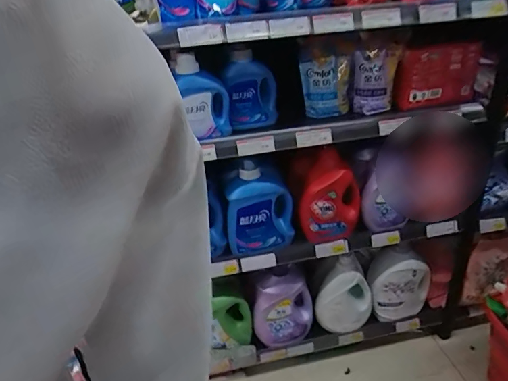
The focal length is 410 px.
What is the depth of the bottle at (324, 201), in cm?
120.9
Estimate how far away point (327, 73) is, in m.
1.09
